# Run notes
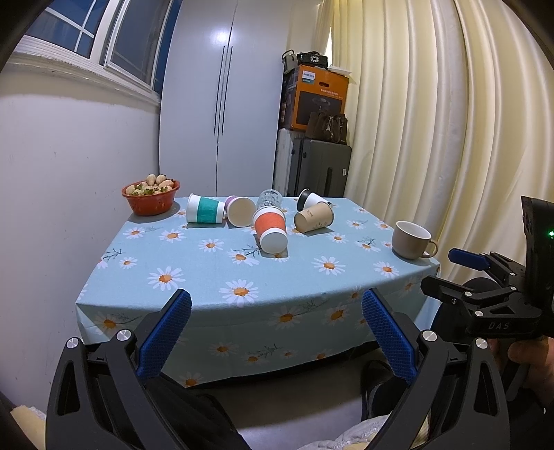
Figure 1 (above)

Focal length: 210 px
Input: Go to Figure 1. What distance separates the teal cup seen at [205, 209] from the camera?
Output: 19.5in
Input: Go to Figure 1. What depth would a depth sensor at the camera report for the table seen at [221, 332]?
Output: 12.2in
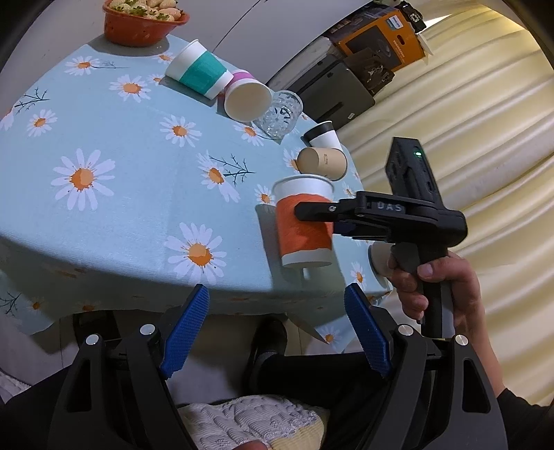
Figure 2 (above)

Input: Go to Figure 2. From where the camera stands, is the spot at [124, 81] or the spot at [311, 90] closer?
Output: The spot at [124, 81]
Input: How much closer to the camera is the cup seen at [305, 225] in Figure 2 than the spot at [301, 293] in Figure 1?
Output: 4.9in
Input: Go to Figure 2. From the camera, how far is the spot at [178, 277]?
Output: 6.4in
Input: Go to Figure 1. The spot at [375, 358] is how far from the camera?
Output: 24.5in
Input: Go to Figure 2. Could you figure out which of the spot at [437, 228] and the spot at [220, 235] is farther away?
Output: The spot at [220, 235]
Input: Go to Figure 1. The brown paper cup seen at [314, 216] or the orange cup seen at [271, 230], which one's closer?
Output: The orange cup
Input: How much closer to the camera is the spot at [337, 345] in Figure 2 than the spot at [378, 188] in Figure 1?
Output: 29.0in
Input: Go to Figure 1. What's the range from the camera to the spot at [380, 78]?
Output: 41.9in
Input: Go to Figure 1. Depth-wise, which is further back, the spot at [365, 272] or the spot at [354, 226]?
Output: The spot at [354, 226]
